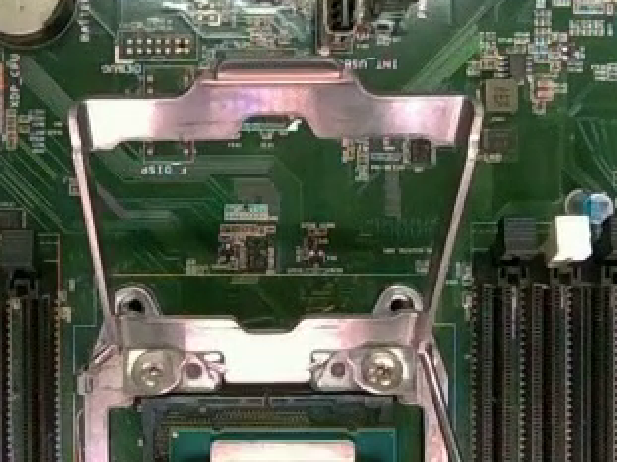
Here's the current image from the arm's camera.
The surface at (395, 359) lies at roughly 161 mm from the camera.
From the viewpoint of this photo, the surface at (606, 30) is 172 mm away.
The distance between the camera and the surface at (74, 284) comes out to 161 mm.
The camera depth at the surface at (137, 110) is 114 mm.
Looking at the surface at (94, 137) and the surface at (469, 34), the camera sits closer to the surface at (94, 137).
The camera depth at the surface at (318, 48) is 166 mm.
